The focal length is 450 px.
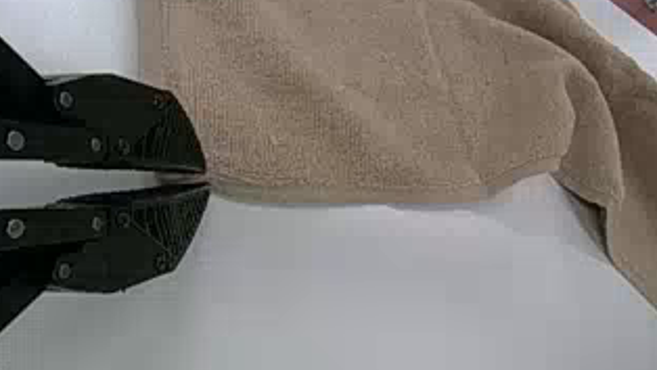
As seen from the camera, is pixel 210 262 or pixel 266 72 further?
pixel 266 72

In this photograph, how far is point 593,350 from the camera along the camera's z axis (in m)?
0.269

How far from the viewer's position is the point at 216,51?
22.0cm

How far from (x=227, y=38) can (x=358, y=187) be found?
9.8 centimetres

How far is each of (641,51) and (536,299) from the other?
13.48 inches

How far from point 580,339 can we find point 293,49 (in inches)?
9.48

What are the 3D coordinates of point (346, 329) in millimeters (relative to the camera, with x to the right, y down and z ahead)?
(8, 65, 204)

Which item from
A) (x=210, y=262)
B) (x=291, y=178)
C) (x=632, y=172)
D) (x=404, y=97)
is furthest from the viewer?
(x=632, y=172)

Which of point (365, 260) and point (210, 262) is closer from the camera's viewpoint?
point (210, 262)

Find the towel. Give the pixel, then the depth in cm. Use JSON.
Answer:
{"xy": [327, 90], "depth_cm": 23.2}

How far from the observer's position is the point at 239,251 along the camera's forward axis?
19.5cm

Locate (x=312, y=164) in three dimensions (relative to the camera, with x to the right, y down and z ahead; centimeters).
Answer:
(-0.7, -1.0, 22.1)

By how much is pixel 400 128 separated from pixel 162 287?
149mm

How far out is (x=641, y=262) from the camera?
0.321m

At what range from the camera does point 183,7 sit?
221mm

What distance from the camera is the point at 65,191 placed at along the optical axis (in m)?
0.176

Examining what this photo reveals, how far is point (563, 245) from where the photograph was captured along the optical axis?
0.291 metres

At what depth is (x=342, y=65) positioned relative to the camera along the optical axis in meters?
0.252
